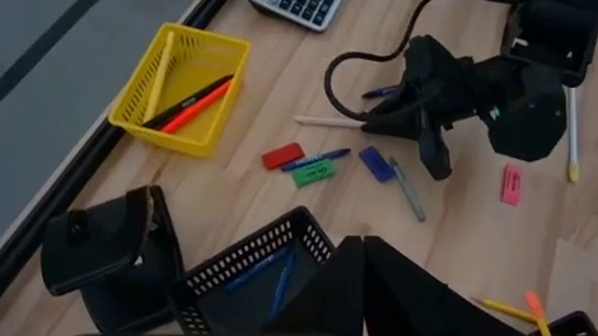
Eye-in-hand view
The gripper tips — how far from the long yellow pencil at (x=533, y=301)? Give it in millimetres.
Distance is 348 mm.
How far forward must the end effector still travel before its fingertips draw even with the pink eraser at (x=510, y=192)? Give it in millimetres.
375 mm or so.
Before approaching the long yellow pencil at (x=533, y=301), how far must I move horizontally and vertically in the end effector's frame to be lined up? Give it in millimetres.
Go 183 mm to the right and 179 mm down.
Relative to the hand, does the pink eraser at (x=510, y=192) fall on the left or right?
right
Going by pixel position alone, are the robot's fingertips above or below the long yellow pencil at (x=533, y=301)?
The robot's fingertips appear above the long yellow pencil at (x=533, y=301) in the image.
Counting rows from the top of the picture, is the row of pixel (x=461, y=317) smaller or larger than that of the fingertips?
The row number is larger for pixel (x=461, y=317).
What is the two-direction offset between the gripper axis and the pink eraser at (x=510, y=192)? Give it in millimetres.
To line the gripper up with the pink eraser at (x=510, y=192) in its own frame, it should move 209 mm to the right and 121 mm down.
